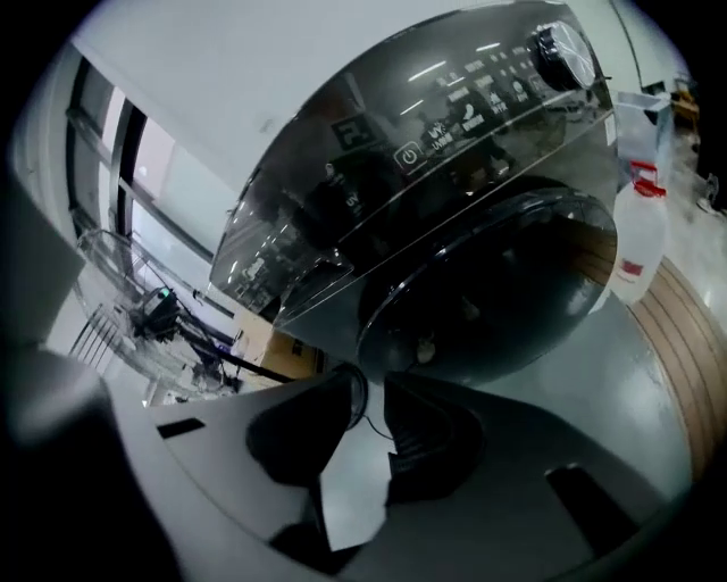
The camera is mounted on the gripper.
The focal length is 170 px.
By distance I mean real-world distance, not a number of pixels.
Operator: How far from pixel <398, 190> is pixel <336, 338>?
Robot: 232 millimeters
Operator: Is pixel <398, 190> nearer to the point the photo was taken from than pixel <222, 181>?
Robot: Yep
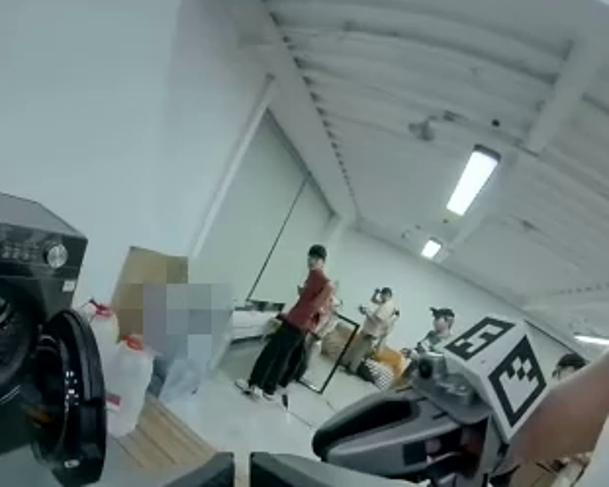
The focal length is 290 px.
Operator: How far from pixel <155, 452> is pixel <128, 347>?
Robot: 586 millimeters
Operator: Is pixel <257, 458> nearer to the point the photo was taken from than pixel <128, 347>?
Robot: Yep
